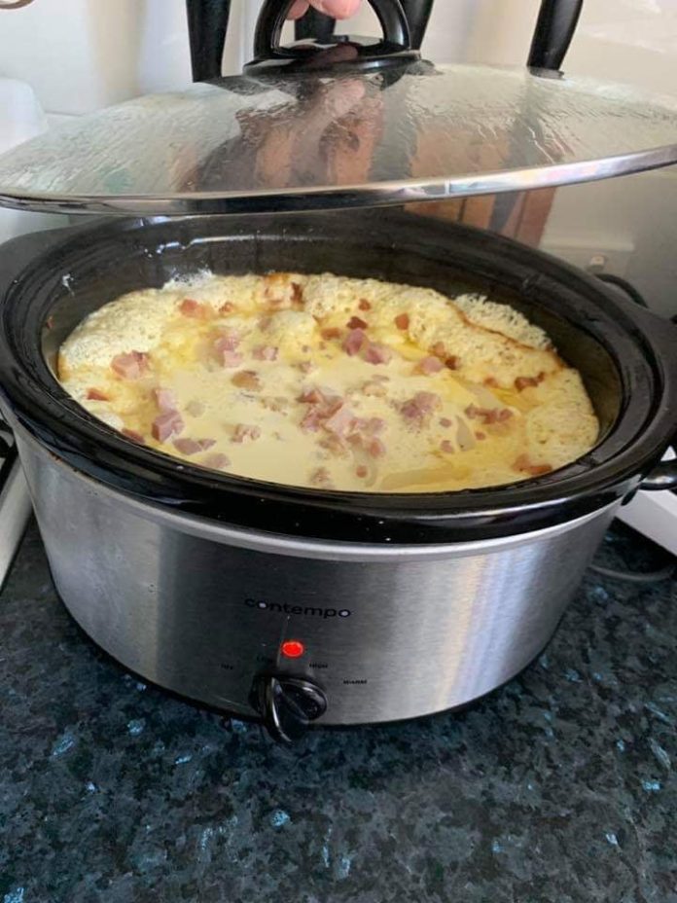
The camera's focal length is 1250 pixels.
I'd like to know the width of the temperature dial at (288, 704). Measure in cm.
Probably around 3.8 cm.

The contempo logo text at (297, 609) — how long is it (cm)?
Best guess, 5.5 cm.

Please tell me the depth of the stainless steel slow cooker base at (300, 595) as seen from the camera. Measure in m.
About 0.644 m from the camera.

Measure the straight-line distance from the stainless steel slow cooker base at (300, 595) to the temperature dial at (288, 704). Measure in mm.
roughly 75 mm

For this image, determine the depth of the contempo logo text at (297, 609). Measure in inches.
25.6 in.

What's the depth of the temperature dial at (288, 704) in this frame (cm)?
Roughly 68.2 cm from the viewpoint.

